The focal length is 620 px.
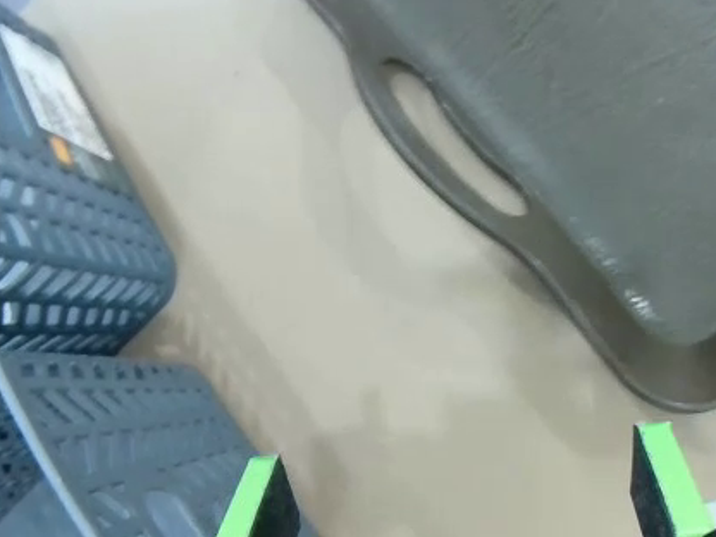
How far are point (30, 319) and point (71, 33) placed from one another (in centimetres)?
20.9

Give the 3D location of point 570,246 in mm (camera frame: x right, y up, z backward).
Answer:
(82, 9, -231)

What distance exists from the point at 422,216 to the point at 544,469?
0.115m

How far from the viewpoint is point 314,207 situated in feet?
0.887

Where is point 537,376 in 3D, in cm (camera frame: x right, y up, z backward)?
(7.1, -4.2, -23.7)

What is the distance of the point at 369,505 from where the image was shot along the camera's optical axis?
9.95 inches

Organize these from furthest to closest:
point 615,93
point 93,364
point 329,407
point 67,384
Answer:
point 329,407, point 615,93, point 93,364, point 67,384

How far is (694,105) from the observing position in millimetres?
223

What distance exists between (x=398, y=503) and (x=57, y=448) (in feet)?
0.474

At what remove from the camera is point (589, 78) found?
23.7 cm

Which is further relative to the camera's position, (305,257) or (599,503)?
(305,257)

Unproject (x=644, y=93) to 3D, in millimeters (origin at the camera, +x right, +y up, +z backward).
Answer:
(116, 72, -230)

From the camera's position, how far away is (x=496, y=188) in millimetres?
245

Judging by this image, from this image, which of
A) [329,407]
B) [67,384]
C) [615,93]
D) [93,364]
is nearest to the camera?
[67,384]

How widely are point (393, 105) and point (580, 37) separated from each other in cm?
8.8

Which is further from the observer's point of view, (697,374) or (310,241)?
(310,241)

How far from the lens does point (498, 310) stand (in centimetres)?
24.4

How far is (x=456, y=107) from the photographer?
9.93 inches

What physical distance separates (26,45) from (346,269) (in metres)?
0.206

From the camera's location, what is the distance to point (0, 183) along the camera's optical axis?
18.3 cm

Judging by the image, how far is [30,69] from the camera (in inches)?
10.48

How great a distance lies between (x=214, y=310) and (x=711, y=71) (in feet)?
0.793

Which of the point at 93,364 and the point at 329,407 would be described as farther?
the point at 329,407
